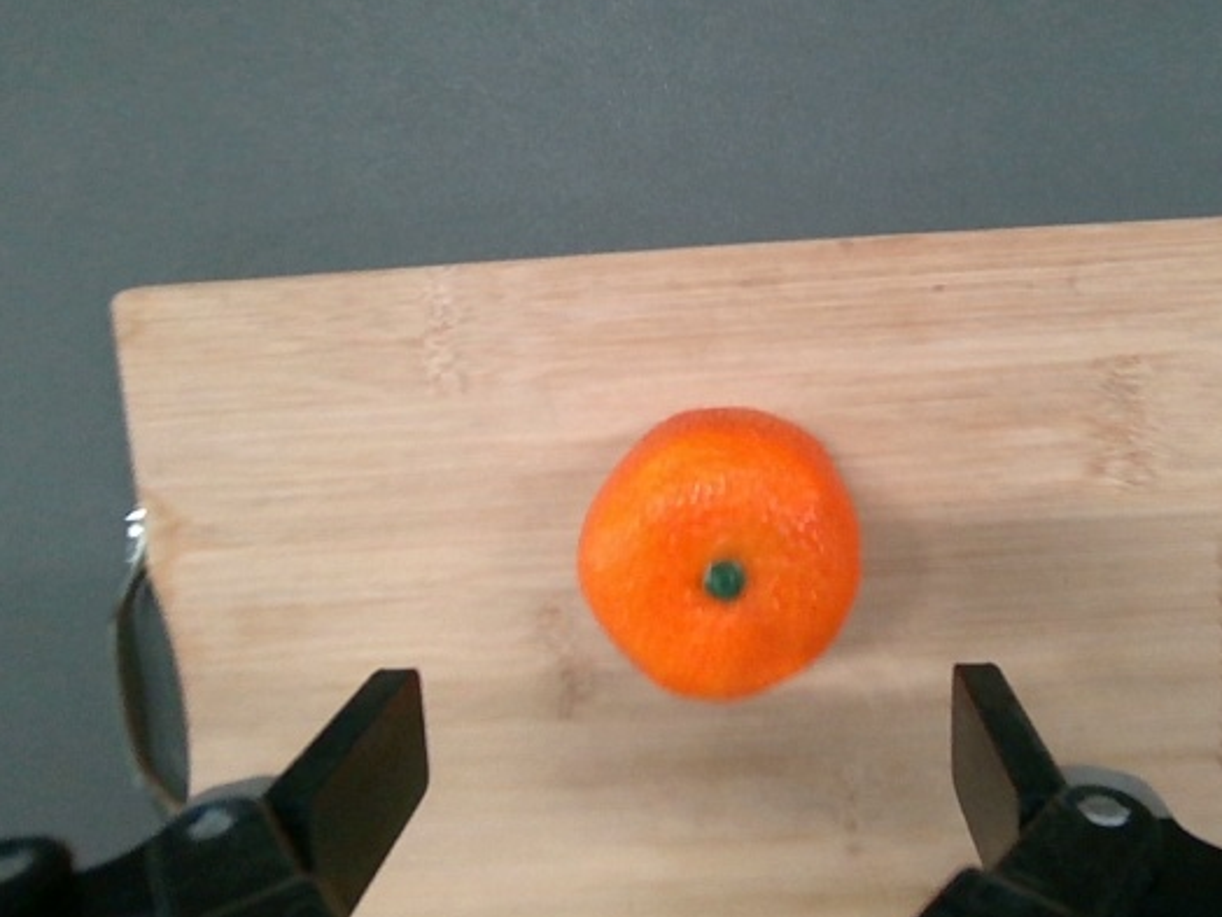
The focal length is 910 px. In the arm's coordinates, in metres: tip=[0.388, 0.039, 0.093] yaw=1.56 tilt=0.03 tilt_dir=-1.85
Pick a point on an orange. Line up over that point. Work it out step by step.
Orange: at (719, 551)
Where the gripper would land: (706, 655)
Gap right in the picture ≈ 0.003 m
Gap up in the picture ≈ 0.023 m
Picture right, in the arm's axes = (cos(yaw), sin(yaw)) = (cos(1.56), sin(1.56)) = (0.011, 1.000)
Picture up, in the arm's axes = (-sin(yaw), cos(yaw)) = (-1.000, 0.011)
Move = gap right × picture right + gap up × picture up = 0.003 × (0.011, 1.000) + 0.023 × (-1.000, 0.011) = (-0.023, 0.003) m
New position = tip + move = (0.388, 0.039) + (-0.023, 0.003) = (0.365, 0.042) m
Distance to move = √((-0.023)² + 0.003²) = 0.023 m
Already lined up (within 0.02 m)? 0.023 ≥ 0.02, so no
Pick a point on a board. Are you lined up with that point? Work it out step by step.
Board: at (1045, 421)
Where the gripper would land: (706, 655)
Gap right in the picture ≈ 0.089 m
Gap up in the picture ≈ 0.044 m
Picture right, in the arm's axes = (cos(yaw), sin(yaw)) = (cos(1.56), sin(1.56)) = (0.011, 1.000)
Picture up, in the arm's axes = (-sin(yaw), cos(yaw)) = (-1.000, 0.011)
Move = gap right × picture right + gap up × picture up = 0.089 × (0.011, 1.000) + 0.044 × (-1.000, 0.011) = (-0.043, 0.089) m
New position = tip + move = (0.388, 0.039) + (-0.043, 0.089) = (0.345, 0.128) m
Distance to move = √((-0.043)² + 0.089²) = 0.099 m
Lined up (within 0.02 m)? 0.099 ≥ 0.02, so no
